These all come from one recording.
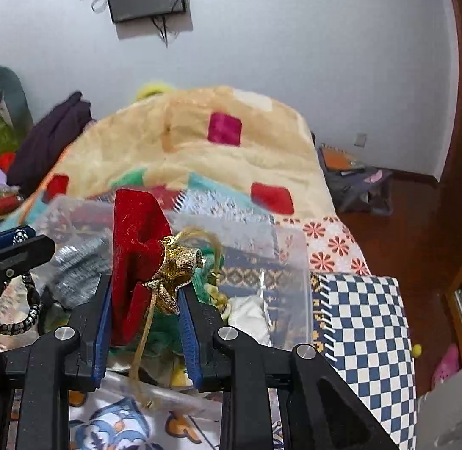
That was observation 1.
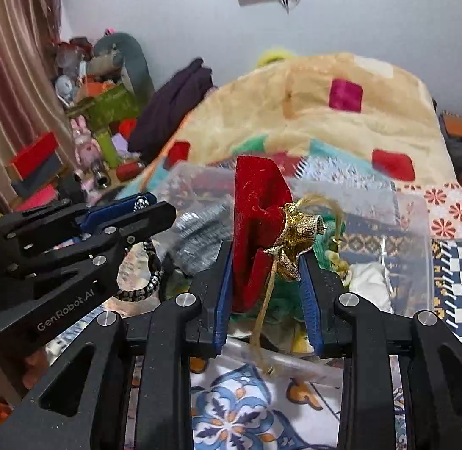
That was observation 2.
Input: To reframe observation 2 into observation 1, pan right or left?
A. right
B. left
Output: A
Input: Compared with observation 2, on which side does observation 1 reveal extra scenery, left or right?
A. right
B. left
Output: A
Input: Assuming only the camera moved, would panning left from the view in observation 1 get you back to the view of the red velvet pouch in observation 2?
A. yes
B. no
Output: A
